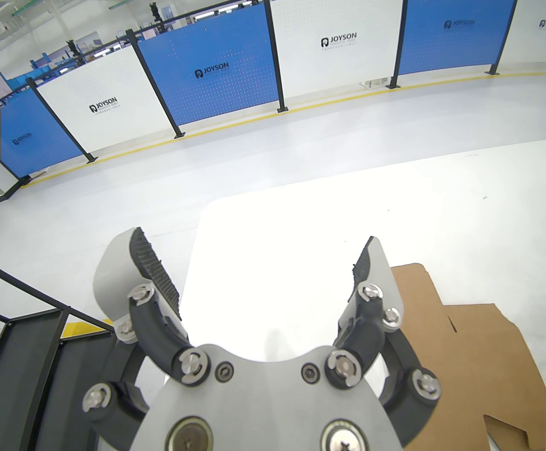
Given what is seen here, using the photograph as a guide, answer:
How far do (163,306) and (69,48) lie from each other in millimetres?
3811

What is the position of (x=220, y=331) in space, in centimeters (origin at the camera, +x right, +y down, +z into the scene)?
(-6.4, 14.1, 28.5)

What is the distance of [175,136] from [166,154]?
0.362 metres

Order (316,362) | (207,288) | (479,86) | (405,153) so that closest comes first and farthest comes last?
(316,362) → (207,288) → (405,153) → (479,86)

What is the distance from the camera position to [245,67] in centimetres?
203.3

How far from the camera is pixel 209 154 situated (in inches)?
83.98

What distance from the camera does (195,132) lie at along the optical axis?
2.574m

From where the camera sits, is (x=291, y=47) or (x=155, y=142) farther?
(x=155, y=142)

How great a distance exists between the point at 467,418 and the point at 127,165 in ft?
9.975

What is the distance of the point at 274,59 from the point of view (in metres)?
2.009

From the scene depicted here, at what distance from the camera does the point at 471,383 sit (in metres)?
0.193

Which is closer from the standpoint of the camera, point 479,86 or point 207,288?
point 207,288

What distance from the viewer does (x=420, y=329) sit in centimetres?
24.0

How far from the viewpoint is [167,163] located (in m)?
2.204

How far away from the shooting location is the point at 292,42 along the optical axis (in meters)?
1.913

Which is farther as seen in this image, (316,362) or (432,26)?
(432,26)

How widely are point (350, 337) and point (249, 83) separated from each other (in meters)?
2.643

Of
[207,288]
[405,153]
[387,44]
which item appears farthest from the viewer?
[387,44]

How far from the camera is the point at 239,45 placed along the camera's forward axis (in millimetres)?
1901

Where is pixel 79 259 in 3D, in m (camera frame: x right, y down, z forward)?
(-1.445, 0.218, 1.510)

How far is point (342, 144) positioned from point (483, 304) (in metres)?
1.815

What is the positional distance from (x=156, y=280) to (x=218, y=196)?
5.327ft

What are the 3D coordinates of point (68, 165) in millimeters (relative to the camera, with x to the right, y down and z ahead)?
(-2767, -922, 2695)
